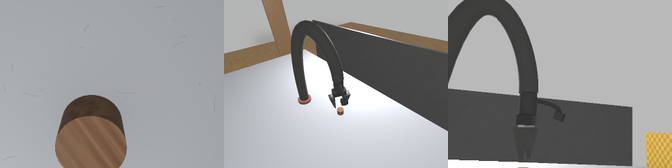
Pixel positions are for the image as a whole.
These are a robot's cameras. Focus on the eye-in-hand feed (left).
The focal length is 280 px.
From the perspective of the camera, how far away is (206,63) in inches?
7.05

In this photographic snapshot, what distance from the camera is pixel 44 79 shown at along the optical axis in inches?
6.98

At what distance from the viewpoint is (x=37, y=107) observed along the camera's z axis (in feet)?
0.601

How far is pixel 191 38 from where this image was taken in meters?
0.173

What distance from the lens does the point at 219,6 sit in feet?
0.551

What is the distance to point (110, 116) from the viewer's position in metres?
0.161

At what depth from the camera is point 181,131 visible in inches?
7.63

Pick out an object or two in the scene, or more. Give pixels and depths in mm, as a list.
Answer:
- cylinder [91,138]: 158 mm
